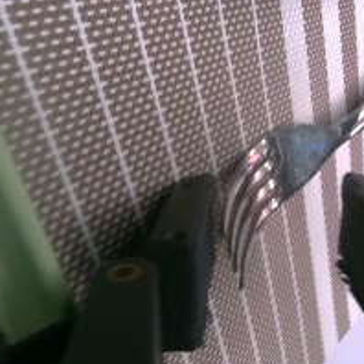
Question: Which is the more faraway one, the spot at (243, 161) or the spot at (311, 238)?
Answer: the spot at (311, 238)

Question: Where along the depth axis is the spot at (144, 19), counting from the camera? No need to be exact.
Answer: ~0.08 metres

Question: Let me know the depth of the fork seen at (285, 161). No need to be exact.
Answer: ~0.12 metres

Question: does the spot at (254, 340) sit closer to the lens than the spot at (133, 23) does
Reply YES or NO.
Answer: NO

